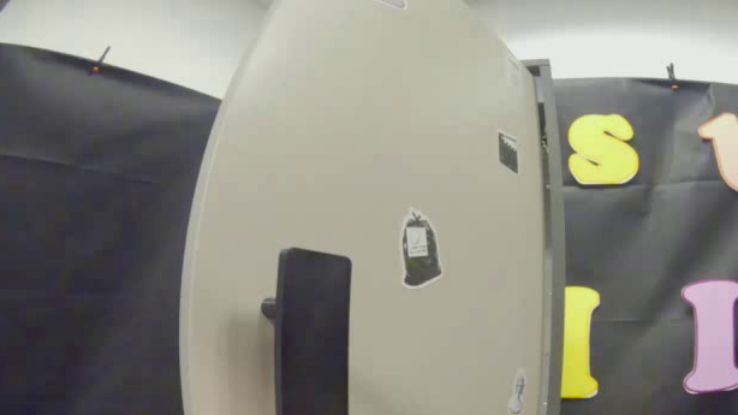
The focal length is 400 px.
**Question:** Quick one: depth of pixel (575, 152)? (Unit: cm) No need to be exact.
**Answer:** about 89cm

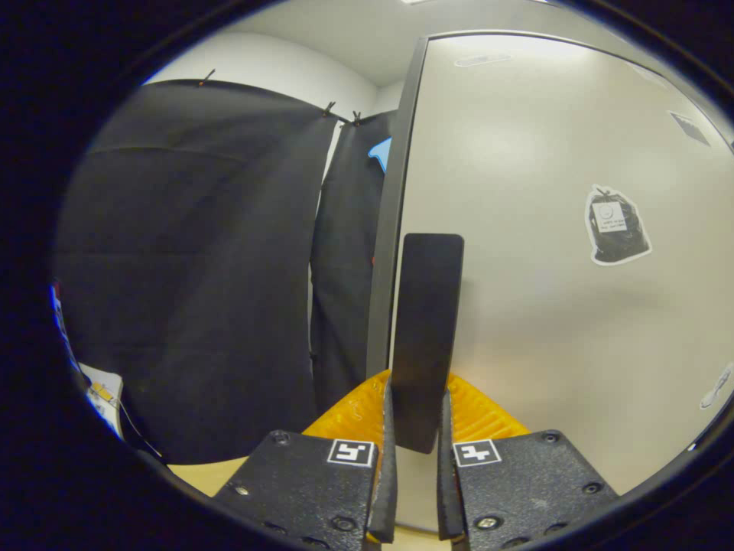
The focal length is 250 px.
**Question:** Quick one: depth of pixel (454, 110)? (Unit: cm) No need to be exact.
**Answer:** about 15cm

